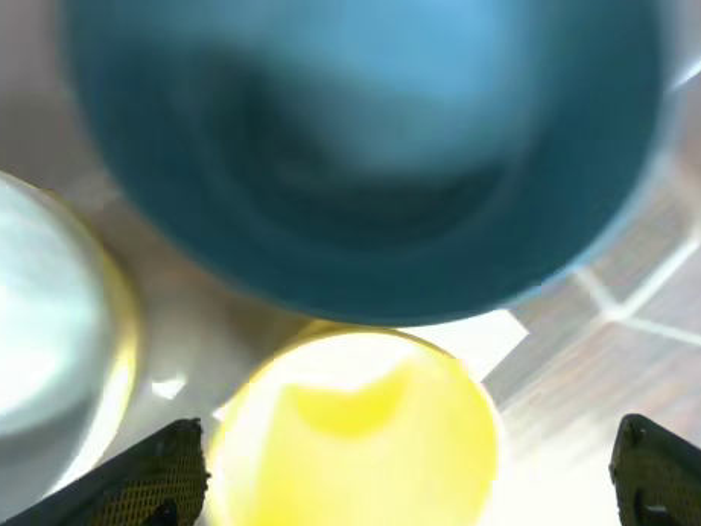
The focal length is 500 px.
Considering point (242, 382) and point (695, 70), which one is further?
point (695, 70)

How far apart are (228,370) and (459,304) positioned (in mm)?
124

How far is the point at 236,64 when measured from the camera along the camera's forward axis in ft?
0.62

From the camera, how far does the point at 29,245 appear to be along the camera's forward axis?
0.20 m

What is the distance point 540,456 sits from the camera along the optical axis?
0.23 meters

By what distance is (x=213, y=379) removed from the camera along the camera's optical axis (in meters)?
0.22

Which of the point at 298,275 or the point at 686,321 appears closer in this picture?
the point at 298,275

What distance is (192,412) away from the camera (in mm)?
217

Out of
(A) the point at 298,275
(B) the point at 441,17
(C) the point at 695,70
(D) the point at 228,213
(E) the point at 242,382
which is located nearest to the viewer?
(A) the point at 298,275

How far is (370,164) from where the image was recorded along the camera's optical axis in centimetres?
20.3

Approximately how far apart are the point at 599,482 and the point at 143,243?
0.780 feet

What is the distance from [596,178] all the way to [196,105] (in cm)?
13.6

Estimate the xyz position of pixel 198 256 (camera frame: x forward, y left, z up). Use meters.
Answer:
(0.125, 0.037, 0.002)

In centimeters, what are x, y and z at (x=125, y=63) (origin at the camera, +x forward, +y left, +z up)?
(14.8, 6.4, 5.7)

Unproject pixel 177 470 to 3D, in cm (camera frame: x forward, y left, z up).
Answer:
(8.8, 3.0, -3.6)

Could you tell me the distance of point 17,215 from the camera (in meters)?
0.19

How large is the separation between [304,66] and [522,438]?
0.627 ft

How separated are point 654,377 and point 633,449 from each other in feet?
0.60

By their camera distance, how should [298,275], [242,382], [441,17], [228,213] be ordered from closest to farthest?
[298,275]
[228,213]
[441,17]
[242,382]

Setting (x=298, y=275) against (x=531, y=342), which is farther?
(x=531, y=342)

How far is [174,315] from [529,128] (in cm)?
16.5

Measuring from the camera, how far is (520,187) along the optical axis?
0.18 metres

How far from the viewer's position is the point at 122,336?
0.16 meters
